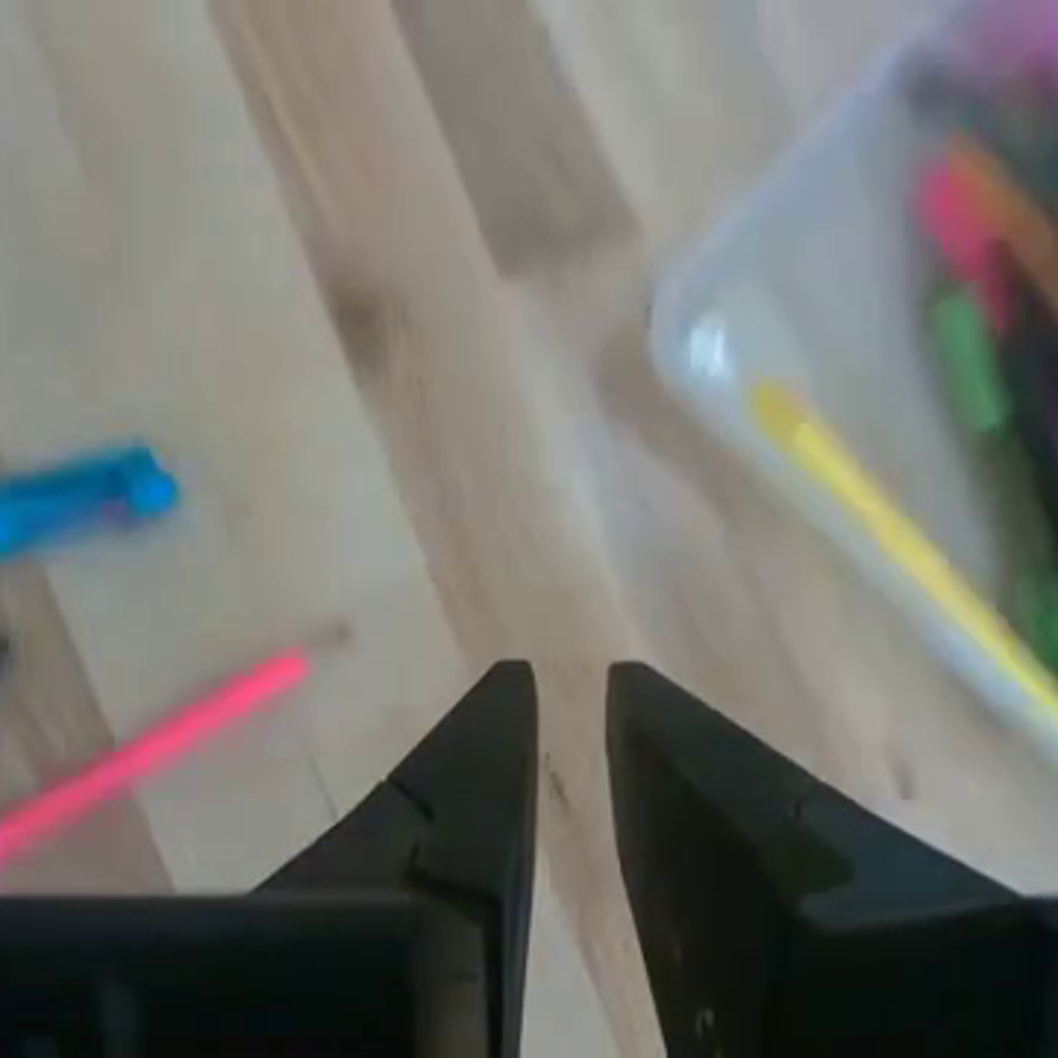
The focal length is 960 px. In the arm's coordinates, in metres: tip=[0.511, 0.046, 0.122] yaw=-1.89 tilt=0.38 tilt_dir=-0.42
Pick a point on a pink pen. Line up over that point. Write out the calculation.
Pink pen: pixel (113, 771)
Going straight down, the gripper lands at: (503, 620)
Error right in the picture ≈ -0.094 m
Error up in the picture ≈ -0.036 m
Picture right, in the arm's axes = (cos(yaw), sin(yaw)) = (cos(-1.89), sin(-1.89)) = (-0.314, -0.949)
Picture up, in the arm's axes = (-sin(yaw), cos(yaw)) = (0.949, -0.314)
Move = error right × picture right + error up × picture up = -0.094 × (-0.314, -0.949) + (-0.036) × (0.949, -0.314) = (-0.005, 0.101) m
New position = tip + move = (0.511, 0.046) + (-0.005, 0.101) = (0.506, 0.147) m
Length of the move = √((-0.005)² + 0.101²) = 0.101 m
Lined up already (within 0.02 m)? 0.101 ≥ 0.02, so no
